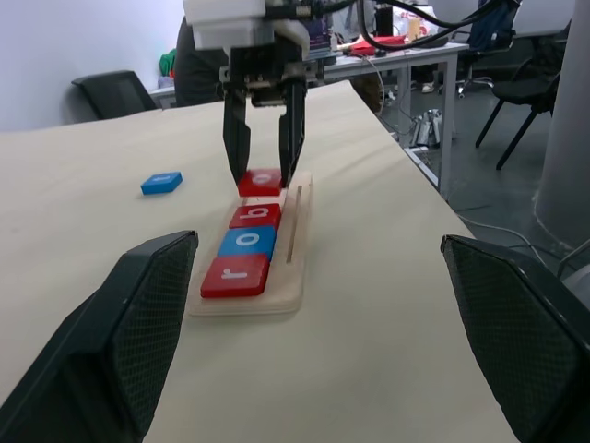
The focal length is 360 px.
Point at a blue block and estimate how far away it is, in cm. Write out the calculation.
Position in the image: (167, 182)
Edges: (141, 185), (181, 181)
Span in the image = sqrt((181 - 141)^2 + (185 - 181)^2) = 40 px
Real span: about 4.2 cm
Depth = focal length * real span / span in the image = 360 * 4.2 / 40 = 37.8 cm
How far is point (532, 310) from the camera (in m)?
0.066
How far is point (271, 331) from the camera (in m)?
0.184
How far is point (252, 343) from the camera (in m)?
0.179
